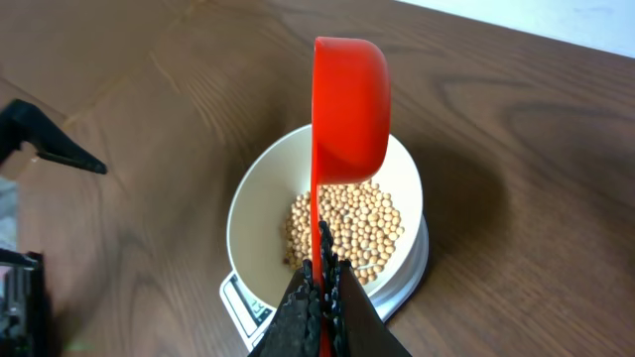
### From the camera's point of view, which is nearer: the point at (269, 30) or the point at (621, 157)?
the point at (621, 157)

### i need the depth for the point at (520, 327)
approx. 247mm

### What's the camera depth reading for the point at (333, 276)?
approx. 83mm

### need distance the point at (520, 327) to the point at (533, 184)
approx. 125mm

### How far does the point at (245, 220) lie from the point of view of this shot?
approx. 300mm

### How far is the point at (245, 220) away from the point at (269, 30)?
approx. 456mm

